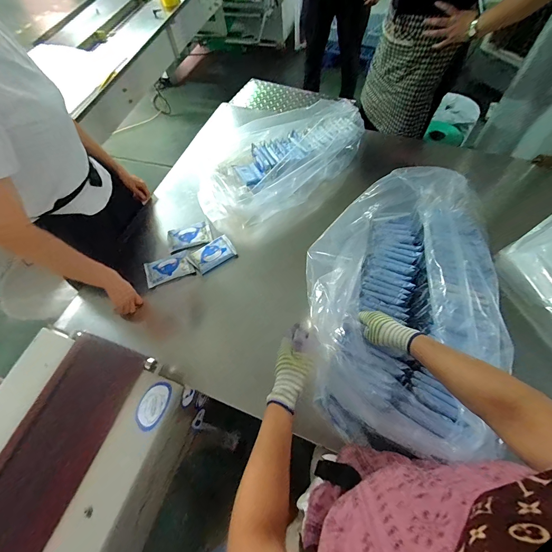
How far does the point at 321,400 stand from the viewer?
2.225 ft

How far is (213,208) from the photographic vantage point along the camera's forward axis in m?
0.959

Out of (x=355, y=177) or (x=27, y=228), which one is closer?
(x=27, y=228)

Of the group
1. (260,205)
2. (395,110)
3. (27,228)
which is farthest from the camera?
(395,110)

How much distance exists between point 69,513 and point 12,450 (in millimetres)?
201

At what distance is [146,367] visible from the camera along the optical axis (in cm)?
69.5

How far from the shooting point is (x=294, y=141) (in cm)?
101.8

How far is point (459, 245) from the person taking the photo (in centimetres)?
68.7

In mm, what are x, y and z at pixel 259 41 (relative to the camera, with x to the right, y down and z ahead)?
(-117, -1644, 2078)

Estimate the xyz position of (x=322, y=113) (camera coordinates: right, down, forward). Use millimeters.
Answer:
(164, -577, 1053)

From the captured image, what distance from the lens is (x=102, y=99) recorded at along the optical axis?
4.249ft

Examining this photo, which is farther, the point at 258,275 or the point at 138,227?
the point at 258,275

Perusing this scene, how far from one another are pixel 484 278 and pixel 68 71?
1795 mm

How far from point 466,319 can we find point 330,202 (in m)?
0.624

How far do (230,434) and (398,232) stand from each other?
3.319ft

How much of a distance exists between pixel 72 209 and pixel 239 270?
2.243ft

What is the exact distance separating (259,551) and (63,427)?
1.928 feet

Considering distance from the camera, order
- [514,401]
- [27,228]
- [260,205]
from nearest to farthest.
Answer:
[514,401] → [27,228] → [260,205]

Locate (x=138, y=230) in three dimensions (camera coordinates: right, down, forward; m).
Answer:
(-0.458, -0.152, 0.982)

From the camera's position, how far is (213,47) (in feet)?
6.907

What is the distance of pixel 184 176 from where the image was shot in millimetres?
1123

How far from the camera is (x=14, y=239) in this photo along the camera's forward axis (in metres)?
0.590

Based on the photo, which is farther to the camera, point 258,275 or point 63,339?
point 258,275
